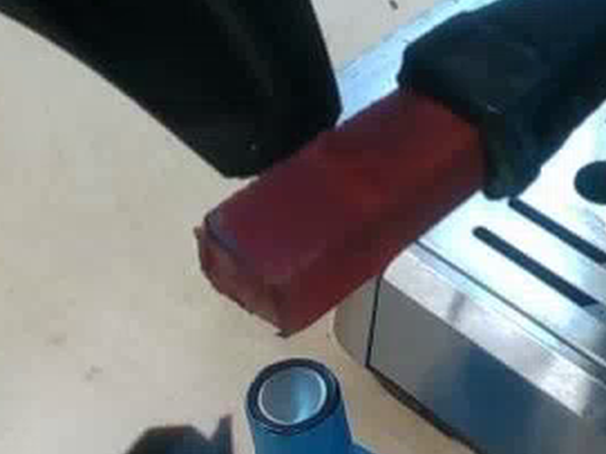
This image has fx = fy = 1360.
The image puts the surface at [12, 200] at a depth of 0.523 metres.
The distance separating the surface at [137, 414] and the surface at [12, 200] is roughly 0.119 metres.
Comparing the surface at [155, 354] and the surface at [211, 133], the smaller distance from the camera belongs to the surface at [211, 133].
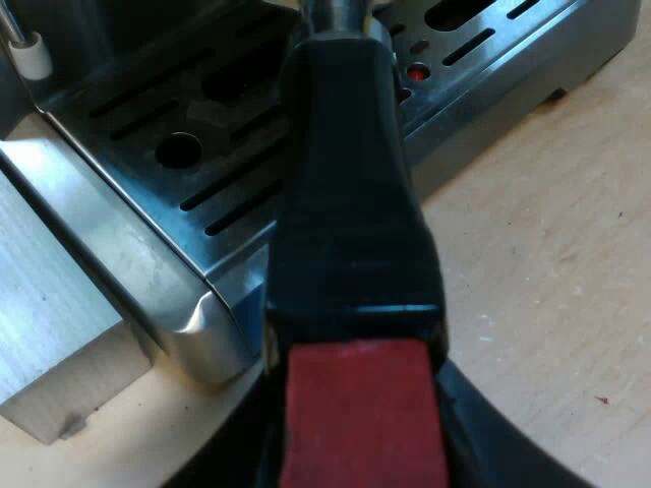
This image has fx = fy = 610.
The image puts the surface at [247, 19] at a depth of 0.304 metres.
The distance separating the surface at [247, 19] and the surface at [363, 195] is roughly 0.239 metres.
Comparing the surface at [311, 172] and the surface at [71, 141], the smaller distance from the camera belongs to the surface at [311, 172].
